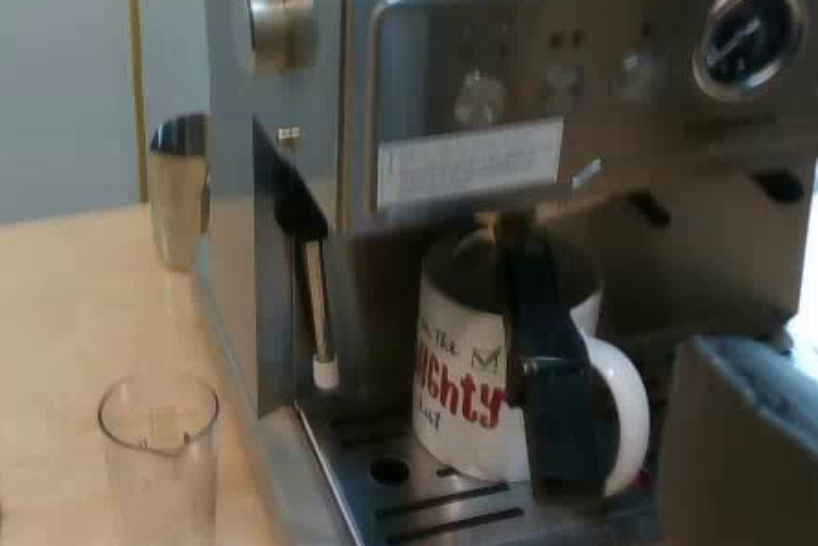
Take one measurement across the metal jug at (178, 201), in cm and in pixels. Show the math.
Real size ≈ 10.7 cm
Opposite edges: (176, 115), (180, 272)
Size in the image = √((180 - 176)² + (272 - 115)²) = 157 px
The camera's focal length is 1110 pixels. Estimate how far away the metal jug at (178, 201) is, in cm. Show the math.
Distance from the camera = focal length × real size / size in the image = 1110 × 10.7 / 157 = 75.6 cm
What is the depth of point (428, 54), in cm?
36.3
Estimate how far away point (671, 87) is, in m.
0.401
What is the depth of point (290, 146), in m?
0.438
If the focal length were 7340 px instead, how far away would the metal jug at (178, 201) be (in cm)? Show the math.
Distance from the camera = focal length × real size / size in the image = 7340 × 10.7 / 157 = 500.2 cm
